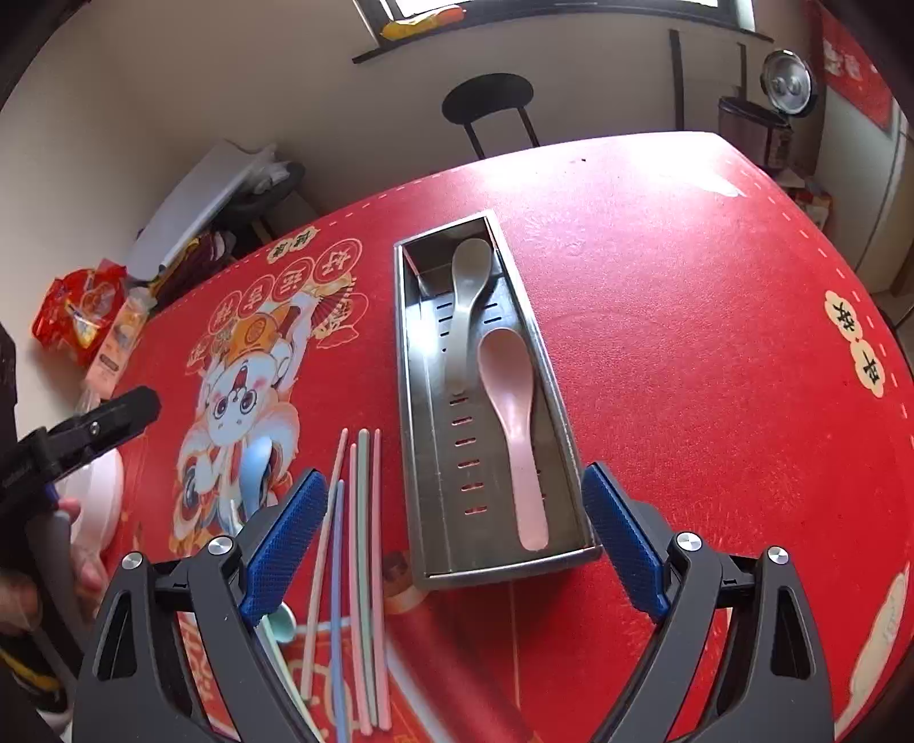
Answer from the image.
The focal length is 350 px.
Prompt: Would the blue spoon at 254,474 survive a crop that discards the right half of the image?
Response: Yes.

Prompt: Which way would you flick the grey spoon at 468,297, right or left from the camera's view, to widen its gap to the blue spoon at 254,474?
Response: Right.

